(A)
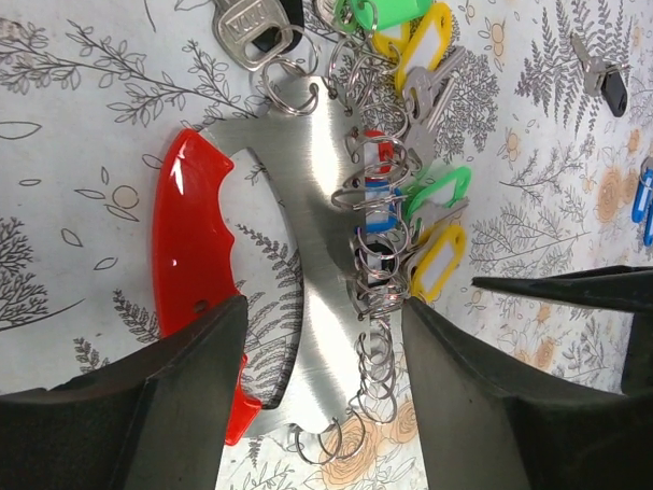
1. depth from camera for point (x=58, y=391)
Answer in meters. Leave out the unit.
0.070
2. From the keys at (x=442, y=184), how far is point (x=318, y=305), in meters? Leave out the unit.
0.085
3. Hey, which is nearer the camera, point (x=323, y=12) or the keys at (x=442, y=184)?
point (x=323, y=12)
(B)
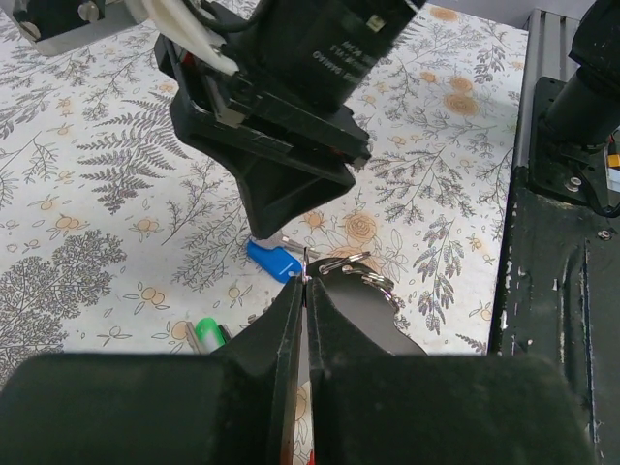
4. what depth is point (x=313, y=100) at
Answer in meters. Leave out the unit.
0.162
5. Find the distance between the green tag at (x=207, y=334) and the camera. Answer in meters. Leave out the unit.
0.238
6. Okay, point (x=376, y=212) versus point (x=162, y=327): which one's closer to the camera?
point (x=162, y=327)
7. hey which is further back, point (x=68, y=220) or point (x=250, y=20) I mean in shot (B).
point (x=68, y=220)
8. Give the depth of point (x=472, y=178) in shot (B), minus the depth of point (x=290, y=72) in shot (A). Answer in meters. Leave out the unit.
0.199
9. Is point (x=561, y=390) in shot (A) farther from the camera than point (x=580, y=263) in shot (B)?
No
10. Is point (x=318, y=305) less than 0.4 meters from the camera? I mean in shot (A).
Yes
